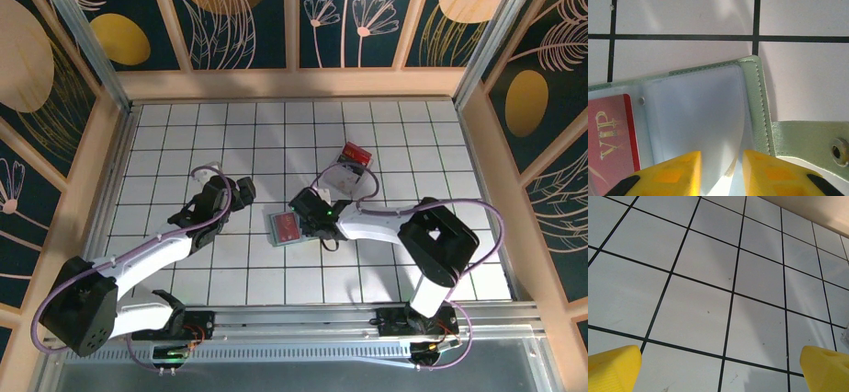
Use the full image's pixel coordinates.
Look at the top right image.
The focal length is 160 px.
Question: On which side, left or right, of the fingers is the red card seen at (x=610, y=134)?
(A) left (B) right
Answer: (A)

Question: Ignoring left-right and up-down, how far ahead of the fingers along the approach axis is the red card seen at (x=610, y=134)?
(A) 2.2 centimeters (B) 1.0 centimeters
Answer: (B)

